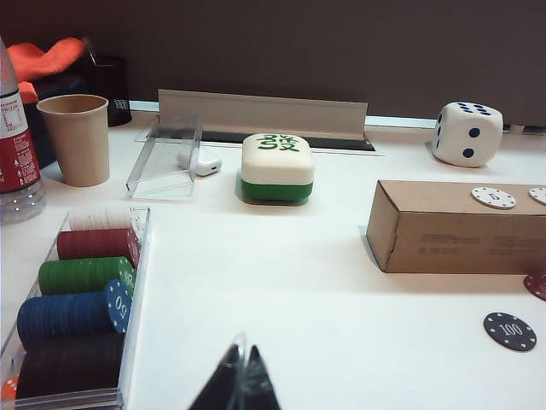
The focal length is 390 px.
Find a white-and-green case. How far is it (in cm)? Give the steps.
Location: (276, 166)
Edges: (241, 168), (314, 170)
Apparent span = sqrt((314 - 241)^2 + (170 - 168)^2) = 73 px
Physical span: about 8.4 cm
Depth = focal length * physical span / apparent span = 390 * 8.4 / 73 = 44.9 cm
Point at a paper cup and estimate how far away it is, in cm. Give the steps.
Location: (74, 139)
Edges: (71, 95), (74, 185)
Apparent span = sqrt((74 - 71)^2 + (185 - 95)^2) = 90 px
Physical span: about 10.8 cm
Depth = focal length * physical span / apparent span = 390 * 10.8 / 90 = 46.8 cm
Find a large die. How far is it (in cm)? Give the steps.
Location: (467, 132)
Edges: (459, 166), (476, 102)
Apparent span = sqrt((476 - 459)^2 + (166 - 102)^2) = 66 px
Physical span: about 10.7 cm
Depth = focal length * physical span / apparent span = 390 * 10.7 / 66 = 63.2 cm
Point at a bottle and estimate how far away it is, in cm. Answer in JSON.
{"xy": [13, 144], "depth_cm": 36.0}
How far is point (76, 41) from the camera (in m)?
0.615
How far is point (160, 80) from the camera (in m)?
0.704
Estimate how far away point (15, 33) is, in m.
0.653
